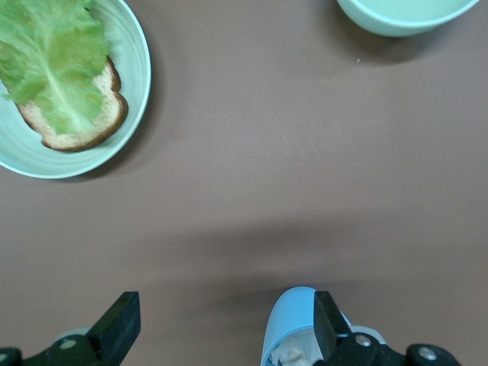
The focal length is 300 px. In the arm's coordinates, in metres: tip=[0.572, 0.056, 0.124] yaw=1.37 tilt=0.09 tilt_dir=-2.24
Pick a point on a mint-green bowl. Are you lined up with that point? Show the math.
Mint-green bowl: pixel (404, 15)
Spot straight below the gripper: (247, 242)
Offset right in the image ≈ 0.148 m
Offset up in the image ≈ 0.208 m
Image right, in the arm's axes = (cos(yaw), sin(yaw)) = (cos(1.37), sin(1.37)) = (0.199, 0.980)
Image up, in the arm's axes = (-sin(yaw), cos(yaw)) = (-0.980, 0.199)
Move = offset right × image right + offset up × image up = 0.148 × (0.199, 0.980) + 0.208 × (-0.980, 0.199) = (-0.174, 0.186) m
Target = tip + move = (0.572, 0.056) + (-0.174, 0.186) = (0.398, 0.242) m
Length of the move = √((-0.174)² + 0.186²) = 0.255 m
Lined up (within 0.02 m)? 0.255 ≥ 0.02, so no
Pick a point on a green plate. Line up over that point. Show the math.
Green plate: pixel (138, 69)
Spot straight below the gripper: (247, 242)
Offset right in the image ≈ -0.104 m
Offset up in the image ≈ 0.175 m
Image right, in the arm's axes = (cos(yaw), sin(yaw)) = (cos(1.37), sin(1.37)) = (0.199, 0.980)
Image up, in the arm's axes = (-sin(yaw), cos(yaw)) = (-0.980, 0.199)
Move = offset right × image right + offset up × image up = -0.104 × (0.199, 0.980) + 0.175 × (-0.980, 0.199) = (-0.192, -0.067) m
Target = tip + move = (0.572, 0.056) + (-0.192, -0.067) = (0.380, -0.011) m
Length of the move = √((-0.192)² + (-0.067)²) = 0.203 m
Lined up before moving (within 0.02 m)? 0.203 ≥ 0.02, so no
